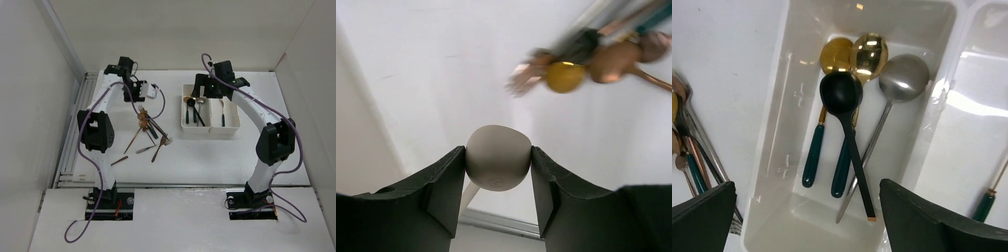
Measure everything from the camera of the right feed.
(1) Estimate how much forward motion is left before the fingertips draw level with the silver spoon located at column 903, row 75.
Solution: Approximately 14.3 centimetres.
(2) what sideways move puts the gripper in line with the silver spoon located at column 903, row 75?
Solution: Right 9.6 centimetres.
(3) Is the gripper currently to the right of the black spoon located at column 841, row 92, so that it must move left?
Solution: No.
(4) Project the fingertip-to-black spoon located at column 841, row 92 vector onto the approach axis: how long is it?
Solution: Approximately 13.5 centimetres.
